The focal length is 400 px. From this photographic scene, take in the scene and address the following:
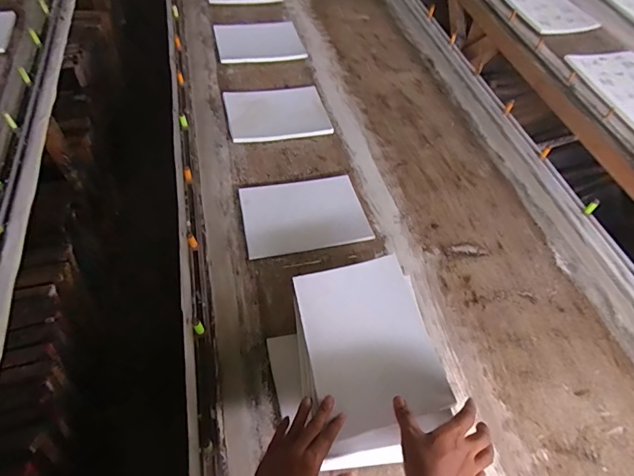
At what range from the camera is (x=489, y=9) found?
160.9 cm

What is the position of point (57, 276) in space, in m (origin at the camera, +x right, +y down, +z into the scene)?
(-0.765, 0.113, 1.194)

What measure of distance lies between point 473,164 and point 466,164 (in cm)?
1.7

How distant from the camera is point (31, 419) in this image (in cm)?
91.6

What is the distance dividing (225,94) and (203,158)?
0.249 metres

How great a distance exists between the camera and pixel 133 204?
179.9 centimetres

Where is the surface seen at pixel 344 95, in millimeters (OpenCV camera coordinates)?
(79, -411, 1161)

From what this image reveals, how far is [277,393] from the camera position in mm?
678

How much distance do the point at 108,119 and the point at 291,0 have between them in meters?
1.029

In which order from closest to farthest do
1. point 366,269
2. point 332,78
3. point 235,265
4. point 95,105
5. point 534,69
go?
point 366,269
point 235,265
point 332,78
point 534,69
point 95,105

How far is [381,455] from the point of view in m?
0.621

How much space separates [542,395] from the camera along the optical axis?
0.706 metres

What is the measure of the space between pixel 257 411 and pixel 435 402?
28.4 cm

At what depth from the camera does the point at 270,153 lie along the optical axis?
1019 mm

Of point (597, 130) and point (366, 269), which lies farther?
point (597, 130)

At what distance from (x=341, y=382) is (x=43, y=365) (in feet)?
2.808

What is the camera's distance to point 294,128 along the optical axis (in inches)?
41.83

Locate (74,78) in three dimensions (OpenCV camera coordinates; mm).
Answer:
(-1075, -707, 1795)

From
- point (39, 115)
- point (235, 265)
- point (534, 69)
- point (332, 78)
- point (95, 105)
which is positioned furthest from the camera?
point (95, 105)

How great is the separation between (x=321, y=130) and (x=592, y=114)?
86.3cm

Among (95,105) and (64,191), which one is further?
(95,105)

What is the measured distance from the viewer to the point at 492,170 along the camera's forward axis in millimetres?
1025
